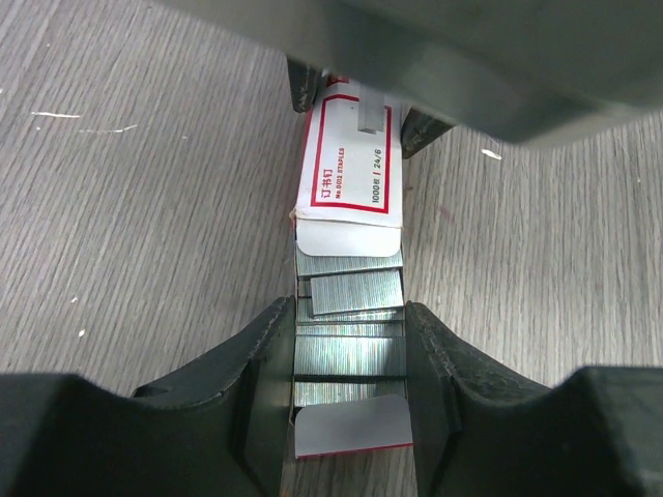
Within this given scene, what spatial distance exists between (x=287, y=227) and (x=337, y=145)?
35 millimetres

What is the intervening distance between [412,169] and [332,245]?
0.05 m

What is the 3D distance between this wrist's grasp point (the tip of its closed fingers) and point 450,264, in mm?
43

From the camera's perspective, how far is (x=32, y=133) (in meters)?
0.17

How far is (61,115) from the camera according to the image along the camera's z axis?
0.17 meters

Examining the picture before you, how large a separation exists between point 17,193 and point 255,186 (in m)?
0.08

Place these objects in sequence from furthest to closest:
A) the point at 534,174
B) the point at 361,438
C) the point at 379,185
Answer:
the point at 534,174
the point at 379,185
the point at 361,438

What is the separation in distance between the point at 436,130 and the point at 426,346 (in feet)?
0.25

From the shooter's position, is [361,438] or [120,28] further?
[120,28]

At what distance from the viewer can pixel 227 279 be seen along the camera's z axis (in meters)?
0.16

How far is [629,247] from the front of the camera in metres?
0.17

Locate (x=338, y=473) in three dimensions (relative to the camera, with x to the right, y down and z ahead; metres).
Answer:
(0.002, 0.070, 0.139)

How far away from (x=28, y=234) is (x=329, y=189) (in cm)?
10.5

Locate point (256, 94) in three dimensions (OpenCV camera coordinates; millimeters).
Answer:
(-30, -62, 183)

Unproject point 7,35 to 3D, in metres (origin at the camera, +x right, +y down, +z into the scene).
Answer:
(-0.128, -0.085, 0.184)

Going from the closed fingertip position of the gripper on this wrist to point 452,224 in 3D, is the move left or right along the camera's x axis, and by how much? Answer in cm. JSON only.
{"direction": "right", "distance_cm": 4.1}

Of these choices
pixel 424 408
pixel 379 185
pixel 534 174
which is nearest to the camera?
pixel 424 408

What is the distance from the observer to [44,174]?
166 millimetres

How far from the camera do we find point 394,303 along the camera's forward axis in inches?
5.56

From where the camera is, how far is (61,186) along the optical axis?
16.5 centimetres

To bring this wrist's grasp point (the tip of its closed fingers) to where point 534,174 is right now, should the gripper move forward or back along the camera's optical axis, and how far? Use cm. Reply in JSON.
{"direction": "forward", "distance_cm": 3.0}

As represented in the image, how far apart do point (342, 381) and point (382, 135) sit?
0.269 ft

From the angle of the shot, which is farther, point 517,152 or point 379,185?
point 517,152

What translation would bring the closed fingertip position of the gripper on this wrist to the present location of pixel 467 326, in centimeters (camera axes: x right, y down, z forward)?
(4.3, 0.9, 0.8)

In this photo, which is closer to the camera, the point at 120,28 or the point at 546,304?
the point at 546,304

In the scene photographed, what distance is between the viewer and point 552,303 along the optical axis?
0.530 feet

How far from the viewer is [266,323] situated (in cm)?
11.3
